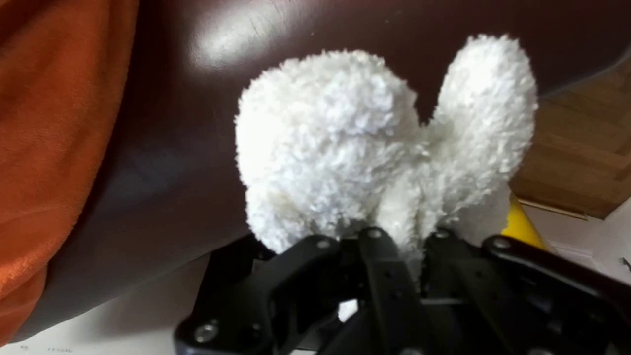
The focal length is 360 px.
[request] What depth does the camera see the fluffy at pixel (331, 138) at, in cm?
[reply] about 12.1 cm
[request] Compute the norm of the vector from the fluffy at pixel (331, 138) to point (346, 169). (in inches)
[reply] about 0.5 in
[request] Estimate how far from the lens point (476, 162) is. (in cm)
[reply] about 13.2 cm
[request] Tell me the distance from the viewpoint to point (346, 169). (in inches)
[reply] about 4.9 in
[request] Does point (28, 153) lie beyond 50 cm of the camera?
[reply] no
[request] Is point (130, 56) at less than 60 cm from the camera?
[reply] yes
